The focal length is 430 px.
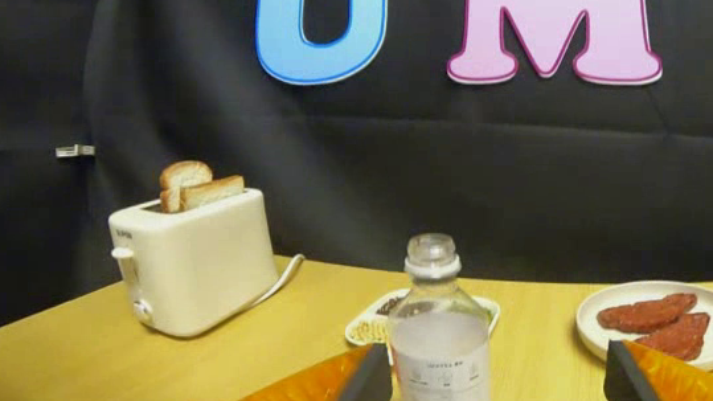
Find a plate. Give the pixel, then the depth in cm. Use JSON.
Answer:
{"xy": [666, 323], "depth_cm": 34.9}

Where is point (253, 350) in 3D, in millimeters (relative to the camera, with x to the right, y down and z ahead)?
(-129, 190, 460)

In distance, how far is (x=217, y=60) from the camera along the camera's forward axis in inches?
33.41

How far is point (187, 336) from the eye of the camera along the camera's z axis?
19.06 inches

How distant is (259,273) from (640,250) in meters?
0.576

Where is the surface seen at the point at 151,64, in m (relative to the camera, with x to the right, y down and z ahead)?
(-0.544, -0.357, 0.954)

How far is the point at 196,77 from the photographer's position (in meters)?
0.884

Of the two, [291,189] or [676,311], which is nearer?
[676,311]

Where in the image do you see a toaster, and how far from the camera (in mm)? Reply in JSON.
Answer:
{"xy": [192, 261], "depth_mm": 492}

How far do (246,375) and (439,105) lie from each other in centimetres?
51.5

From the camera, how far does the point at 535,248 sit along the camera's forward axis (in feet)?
2.089

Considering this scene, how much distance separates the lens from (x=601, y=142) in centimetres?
55.8

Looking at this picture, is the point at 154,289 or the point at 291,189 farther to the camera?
the point at 291,189

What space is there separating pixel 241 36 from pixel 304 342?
0.670 meters

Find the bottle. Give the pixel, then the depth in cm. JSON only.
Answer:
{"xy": [441, 360], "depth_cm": 20.5}

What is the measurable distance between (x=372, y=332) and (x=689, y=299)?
0.356 m

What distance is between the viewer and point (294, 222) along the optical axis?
0.831m

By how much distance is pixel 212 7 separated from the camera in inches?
33.00

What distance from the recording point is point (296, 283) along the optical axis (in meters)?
0.652

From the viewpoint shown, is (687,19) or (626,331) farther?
(687,19)
